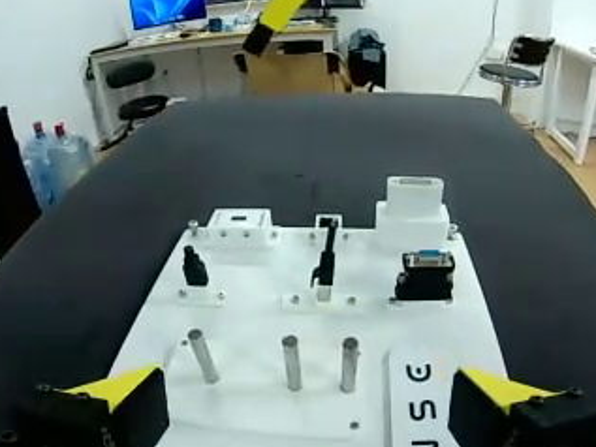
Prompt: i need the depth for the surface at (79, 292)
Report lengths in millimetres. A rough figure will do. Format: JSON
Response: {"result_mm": 307}

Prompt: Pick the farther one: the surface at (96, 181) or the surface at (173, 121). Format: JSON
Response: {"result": "surface at (173, 121)"}

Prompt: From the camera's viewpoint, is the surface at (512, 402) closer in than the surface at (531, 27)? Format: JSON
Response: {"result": true}

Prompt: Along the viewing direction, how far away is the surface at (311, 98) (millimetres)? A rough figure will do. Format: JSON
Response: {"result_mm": 764}

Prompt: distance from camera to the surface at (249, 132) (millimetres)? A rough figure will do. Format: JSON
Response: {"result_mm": 609}

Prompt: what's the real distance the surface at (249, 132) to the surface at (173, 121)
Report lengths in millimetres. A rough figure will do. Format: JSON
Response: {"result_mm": 185}

